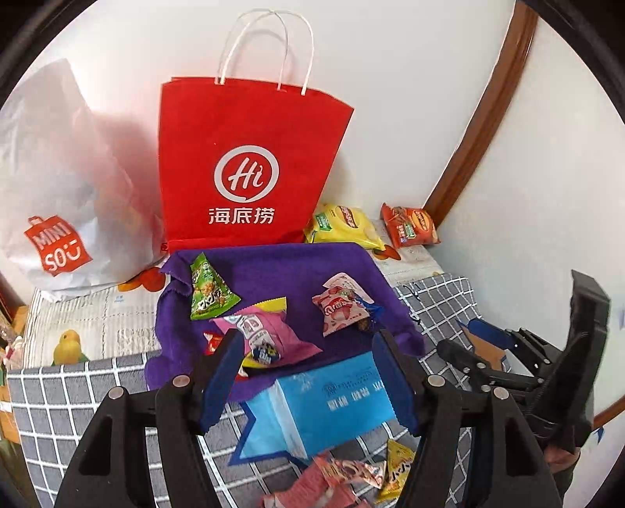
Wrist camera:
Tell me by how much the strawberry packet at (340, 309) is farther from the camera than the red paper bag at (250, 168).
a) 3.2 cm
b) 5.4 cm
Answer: b
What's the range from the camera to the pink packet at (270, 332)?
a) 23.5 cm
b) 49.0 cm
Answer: a
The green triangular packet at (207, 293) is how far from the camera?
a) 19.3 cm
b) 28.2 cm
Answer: b
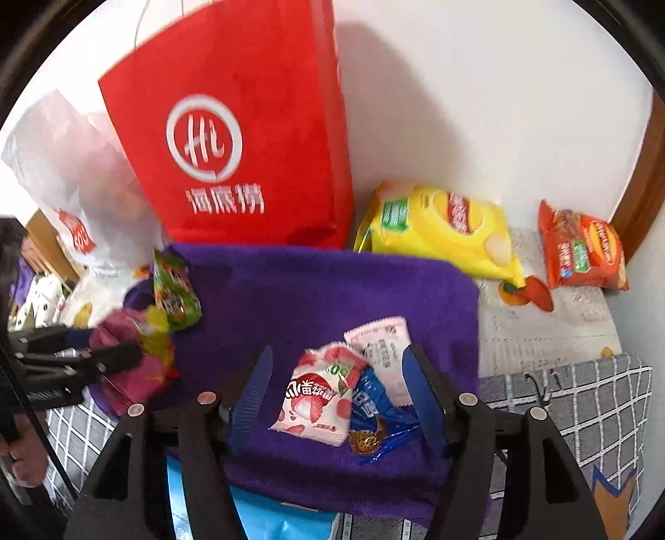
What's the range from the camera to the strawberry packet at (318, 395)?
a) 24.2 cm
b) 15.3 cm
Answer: b
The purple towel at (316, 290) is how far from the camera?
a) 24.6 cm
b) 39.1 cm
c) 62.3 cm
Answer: a
